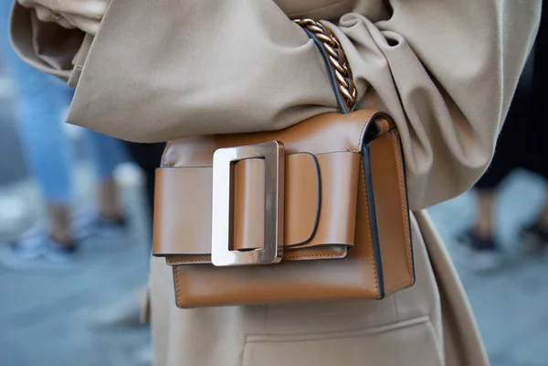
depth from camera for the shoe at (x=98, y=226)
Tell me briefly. Approximately 132.0in.
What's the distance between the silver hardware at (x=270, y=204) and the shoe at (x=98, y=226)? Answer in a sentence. My estimate is 90.6in.
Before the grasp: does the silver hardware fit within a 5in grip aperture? yes
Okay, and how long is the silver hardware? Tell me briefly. Probably 4.9in.
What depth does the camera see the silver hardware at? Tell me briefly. Depth: 44.0in.
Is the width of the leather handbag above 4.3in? yes
